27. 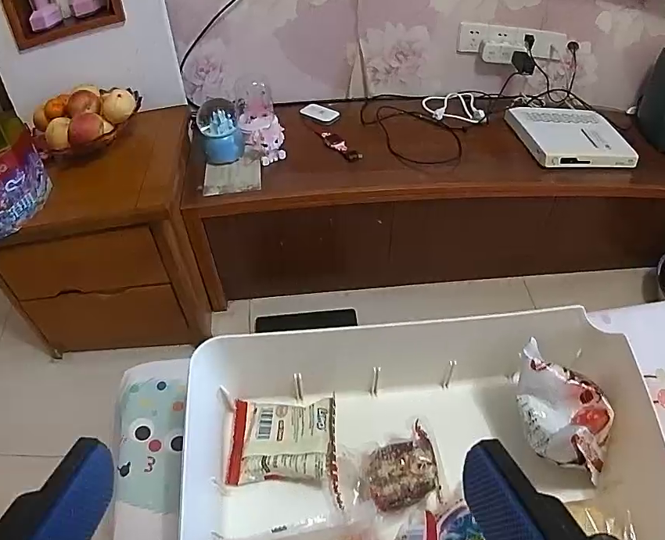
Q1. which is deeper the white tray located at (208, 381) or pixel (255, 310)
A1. pixel (255, 310)

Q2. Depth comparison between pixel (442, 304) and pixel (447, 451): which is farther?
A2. pixel (442, 304)

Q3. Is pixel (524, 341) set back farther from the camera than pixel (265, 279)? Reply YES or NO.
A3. NO

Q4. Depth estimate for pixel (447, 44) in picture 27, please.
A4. 1.18 metres

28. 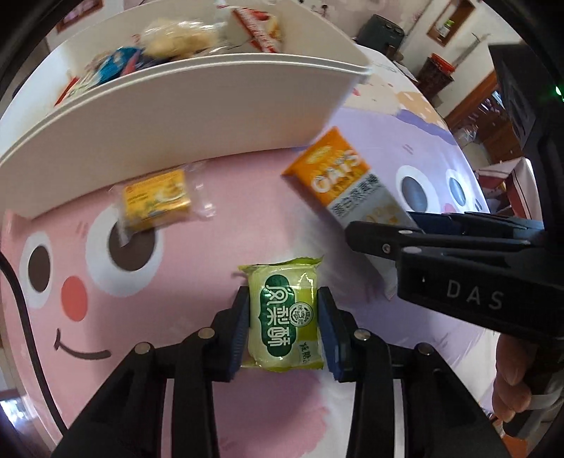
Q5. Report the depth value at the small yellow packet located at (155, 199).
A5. 0.11 metres

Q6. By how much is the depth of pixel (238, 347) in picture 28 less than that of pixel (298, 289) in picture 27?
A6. 1.18 metres

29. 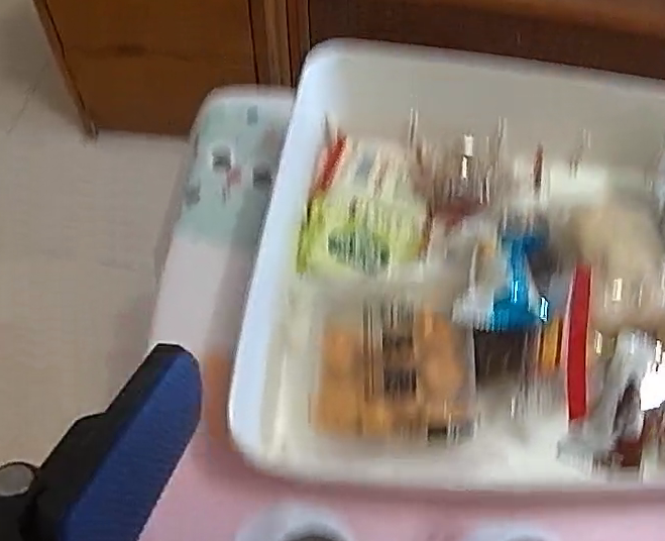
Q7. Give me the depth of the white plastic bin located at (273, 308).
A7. 0.31 metres

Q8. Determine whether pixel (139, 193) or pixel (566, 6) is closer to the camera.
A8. pixel (566, 6)

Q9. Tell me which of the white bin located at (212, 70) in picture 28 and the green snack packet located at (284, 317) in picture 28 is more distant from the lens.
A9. the green snack packet

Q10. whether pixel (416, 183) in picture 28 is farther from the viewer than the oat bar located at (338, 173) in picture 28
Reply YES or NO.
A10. YES

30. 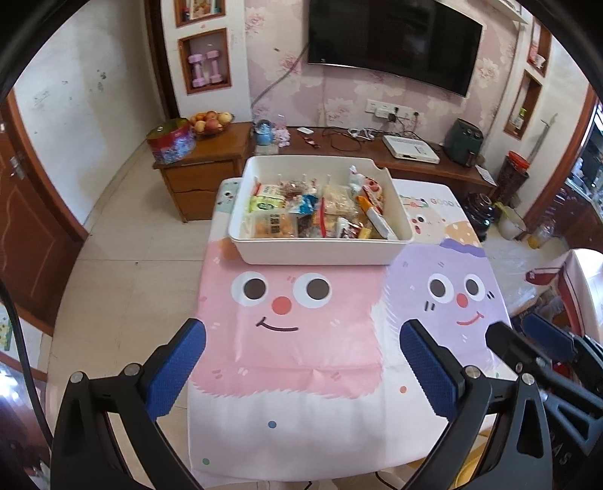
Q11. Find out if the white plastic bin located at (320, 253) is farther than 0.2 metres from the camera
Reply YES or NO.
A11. YES

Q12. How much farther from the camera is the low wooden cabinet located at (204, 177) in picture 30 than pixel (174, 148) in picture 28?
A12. 0.98 metres

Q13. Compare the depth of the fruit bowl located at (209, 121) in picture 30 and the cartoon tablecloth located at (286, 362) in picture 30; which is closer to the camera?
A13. the cartoon tablecloth

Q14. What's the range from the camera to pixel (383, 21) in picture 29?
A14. 1.07 metres

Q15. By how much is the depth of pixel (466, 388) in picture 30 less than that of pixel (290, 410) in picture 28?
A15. 0.06 metres

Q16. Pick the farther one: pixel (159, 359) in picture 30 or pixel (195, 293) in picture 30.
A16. pixel (195, 293) in picture 30

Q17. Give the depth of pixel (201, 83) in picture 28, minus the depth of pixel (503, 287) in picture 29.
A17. -0.24 metres

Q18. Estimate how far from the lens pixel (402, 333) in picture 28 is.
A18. 0.14 metres

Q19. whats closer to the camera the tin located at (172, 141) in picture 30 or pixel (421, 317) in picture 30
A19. pixel (421, 317) in picture 30

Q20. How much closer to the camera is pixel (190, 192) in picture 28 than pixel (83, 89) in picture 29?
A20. 1.03 metres

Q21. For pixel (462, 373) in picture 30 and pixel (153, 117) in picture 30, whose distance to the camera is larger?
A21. pixel (153, 117) in picture 30

